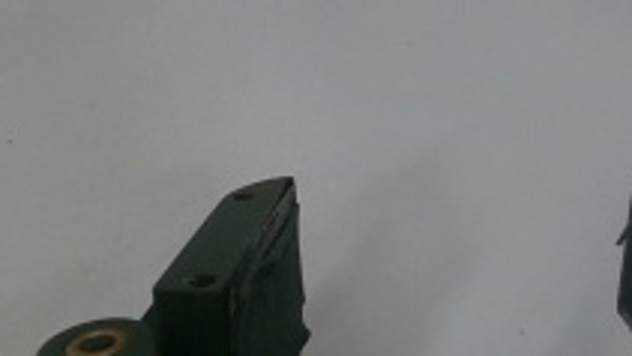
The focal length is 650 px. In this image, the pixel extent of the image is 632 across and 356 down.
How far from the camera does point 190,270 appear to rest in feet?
0.269

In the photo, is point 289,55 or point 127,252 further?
point 289,55

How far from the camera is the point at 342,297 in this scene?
0.140 metres

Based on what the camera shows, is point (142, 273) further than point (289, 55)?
No

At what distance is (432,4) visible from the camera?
0.564ft

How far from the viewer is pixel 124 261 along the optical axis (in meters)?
0.140

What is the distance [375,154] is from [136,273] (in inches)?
2.30

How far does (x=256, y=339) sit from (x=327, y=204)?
0.066 m

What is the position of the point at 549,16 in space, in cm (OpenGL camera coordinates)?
(6.4, 4.4, -17.4)

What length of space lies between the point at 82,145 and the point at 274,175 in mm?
40

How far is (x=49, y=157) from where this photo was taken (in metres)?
0.148

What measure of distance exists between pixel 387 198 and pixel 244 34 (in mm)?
53

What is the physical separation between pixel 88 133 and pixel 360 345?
2.92 inches

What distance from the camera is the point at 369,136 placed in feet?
0.511

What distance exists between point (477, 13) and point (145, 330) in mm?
128

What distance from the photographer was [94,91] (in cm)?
15.4

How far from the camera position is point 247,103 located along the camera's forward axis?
0.156 metres

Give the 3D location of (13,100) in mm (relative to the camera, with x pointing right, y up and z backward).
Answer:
(-63, 16, -152)

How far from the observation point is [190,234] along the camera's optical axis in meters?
0.143

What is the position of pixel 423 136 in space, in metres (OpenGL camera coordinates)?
(0.026, 0.010, -0.157)

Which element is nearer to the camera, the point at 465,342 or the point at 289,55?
the point at 465,342
